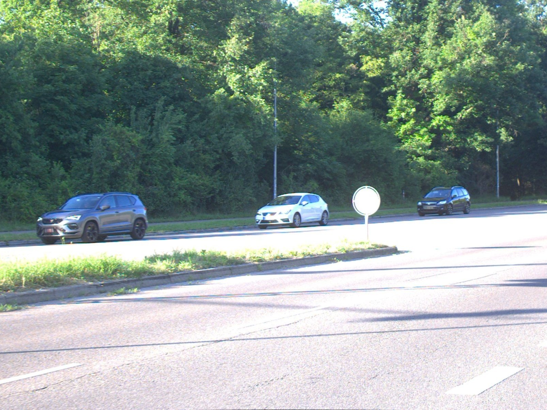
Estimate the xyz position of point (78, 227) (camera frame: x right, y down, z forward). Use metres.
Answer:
(-6.10, 0.68, 36.66)

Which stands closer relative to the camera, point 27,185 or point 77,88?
point 27,185

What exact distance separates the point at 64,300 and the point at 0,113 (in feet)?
117

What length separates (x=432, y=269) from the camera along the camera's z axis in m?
21.3

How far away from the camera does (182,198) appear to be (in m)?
55.2

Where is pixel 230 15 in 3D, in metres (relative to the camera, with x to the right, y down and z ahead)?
(-2.34, -10.16, 63.18)

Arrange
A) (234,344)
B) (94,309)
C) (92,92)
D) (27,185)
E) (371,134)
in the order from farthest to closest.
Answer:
(371,134), (92,92), (27,185), (94,309), (234,344)

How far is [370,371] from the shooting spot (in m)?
9.83

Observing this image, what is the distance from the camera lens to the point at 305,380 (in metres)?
9.36

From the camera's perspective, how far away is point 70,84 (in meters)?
53.3

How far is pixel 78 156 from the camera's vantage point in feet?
177

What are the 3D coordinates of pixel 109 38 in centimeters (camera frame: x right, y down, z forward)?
(-830, -837, 5931)

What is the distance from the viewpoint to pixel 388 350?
1114 centimetres

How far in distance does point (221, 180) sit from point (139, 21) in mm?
10298

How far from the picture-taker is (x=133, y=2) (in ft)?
196

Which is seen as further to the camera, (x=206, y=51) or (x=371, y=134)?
(x=371, y=134)

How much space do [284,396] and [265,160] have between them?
54252 mm

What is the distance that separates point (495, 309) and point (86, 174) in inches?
1506

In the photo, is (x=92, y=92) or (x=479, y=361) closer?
(x=479, y=361)

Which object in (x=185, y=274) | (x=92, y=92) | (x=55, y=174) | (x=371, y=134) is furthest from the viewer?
(x=371, y=134)

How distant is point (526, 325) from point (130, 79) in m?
46.4

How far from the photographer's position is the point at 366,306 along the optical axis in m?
14.8

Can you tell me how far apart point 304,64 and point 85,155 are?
17.6m
